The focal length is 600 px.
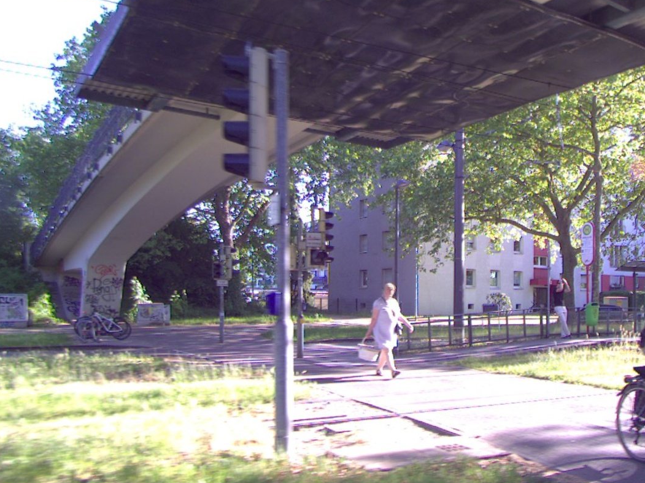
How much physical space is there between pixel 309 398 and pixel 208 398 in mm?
1356

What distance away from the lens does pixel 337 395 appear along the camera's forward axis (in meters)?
8.48

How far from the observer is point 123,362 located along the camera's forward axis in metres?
12.3

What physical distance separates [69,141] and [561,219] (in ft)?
87.8

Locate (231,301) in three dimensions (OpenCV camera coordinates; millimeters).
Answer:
(-5182, 3382, 35562)

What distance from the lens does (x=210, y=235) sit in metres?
44.9

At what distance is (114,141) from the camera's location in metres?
17.2

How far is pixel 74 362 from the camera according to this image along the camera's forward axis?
11504 mm

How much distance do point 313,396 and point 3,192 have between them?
33.7 metres

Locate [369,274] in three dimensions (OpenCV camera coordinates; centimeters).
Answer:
(379, 253, 4763)

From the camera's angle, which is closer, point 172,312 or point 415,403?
point 415,403

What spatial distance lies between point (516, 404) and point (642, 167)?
29.3 metres

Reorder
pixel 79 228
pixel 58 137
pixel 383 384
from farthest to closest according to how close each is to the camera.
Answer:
pixel 58 137 → pixel 79 228 → pixel 383 384

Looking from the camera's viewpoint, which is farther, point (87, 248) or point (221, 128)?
point (87, 248)

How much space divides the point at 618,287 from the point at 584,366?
43725 mm

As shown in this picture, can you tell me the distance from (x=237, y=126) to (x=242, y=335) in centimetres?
1842

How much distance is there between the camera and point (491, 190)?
28001mm

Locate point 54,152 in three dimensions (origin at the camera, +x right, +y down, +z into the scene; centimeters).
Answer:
(-1362, -428, 3356)

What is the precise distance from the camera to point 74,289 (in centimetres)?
3645

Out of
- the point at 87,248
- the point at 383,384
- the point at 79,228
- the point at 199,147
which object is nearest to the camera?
the point at 383,384

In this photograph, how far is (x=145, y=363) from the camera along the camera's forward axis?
11.9 m

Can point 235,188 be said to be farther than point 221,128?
Yes

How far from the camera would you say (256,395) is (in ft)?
27.1
